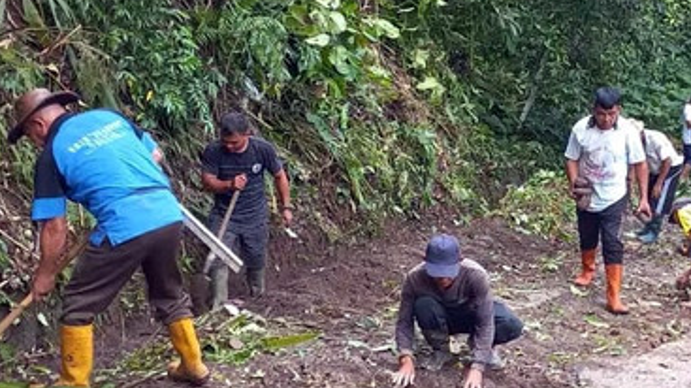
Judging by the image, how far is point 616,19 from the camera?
14.5m

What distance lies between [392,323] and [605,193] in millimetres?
2026

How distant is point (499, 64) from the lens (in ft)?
47.6

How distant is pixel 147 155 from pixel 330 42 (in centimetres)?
403

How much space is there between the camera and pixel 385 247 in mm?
10294

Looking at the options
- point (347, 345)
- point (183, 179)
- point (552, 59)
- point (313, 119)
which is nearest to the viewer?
point (347, 345)

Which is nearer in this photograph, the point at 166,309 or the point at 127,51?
the point at 166,309

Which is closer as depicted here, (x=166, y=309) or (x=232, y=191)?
(x=166, y=309)

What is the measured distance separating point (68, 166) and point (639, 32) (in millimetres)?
10869

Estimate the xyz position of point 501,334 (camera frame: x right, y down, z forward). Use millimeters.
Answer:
(925, 830, 6663)

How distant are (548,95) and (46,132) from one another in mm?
9962

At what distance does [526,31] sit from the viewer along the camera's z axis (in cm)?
1429

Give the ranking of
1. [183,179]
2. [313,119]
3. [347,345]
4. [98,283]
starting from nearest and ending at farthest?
[98,283]
[347,345]
[183,179]
[313,119]

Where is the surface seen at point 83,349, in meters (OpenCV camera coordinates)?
(-1.32, 0.78, 5.75)

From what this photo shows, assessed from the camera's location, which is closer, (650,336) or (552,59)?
(650,336)

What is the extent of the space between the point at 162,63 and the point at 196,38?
0.69 m

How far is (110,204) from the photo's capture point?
5569mm

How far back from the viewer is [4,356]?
627 centimetres

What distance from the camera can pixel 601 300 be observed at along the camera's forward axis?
29.6 ft

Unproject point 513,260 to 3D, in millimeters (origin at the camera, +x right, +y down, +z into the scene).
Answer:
(1622, 647, 10871)

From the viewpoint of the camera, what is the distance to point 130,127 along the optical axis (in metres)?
5.78

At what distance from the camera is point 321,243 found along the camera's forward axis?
951cm

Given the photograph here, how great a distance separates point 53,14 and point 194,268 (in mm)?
1999
